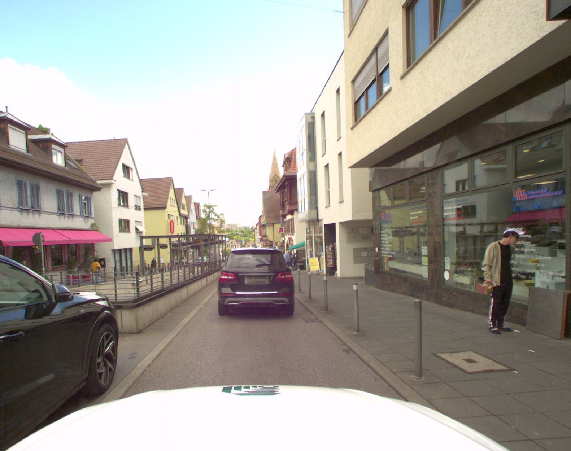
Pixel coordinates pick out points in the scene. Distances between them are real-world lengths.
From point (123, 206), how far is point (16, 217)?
51.2ft

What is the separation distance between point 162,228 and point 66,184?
88.7 feet

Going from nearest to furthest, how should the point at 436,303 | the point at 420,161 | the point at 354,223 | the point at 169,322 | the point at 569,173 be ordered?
the point at 569,173
the point at 169,322
the point at 436,303
the point at 420,161
the point at 354,223

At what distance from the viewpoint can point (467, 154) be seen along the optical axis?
306 inches

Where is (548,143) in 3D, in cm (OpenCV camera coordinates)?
(418, -127, 631)

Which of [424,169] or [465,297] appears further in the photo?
[424,169]

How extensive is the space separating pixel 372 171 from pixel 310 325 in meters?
7.53

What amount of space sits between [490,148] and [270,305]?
5.42m

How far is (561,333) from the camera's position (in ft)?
18.6

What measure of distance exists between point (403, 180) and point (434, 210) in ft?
6.22

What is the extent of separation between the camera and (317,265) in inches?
918

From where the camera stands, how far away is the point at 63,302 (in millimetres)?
2767

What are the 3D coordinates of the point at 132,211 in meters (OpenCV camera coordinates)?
(-15.71, -1.35, 34.22)

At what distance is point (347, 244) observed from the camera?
18.5 m

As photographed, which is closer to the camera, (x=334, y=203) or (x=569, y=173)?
(x=569, y=173)

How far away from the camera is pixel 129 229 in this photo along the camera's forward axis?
33.4 meters

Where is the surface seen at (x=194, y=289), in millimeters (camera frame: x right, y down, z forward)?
(-3549, 2436, 12945)

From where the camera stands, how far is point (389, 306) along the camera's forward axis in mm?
9166

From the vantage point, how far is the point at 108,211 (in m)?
29.2

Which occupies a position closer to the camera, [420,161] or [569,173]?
[569,173]

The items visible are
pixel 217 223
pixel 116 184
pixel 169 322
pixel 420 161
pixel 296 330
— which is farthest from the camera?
pixel 217 223

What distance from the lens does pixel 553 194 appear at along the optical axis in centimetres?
585

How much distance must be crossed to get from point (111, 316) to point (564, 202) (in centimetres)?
649
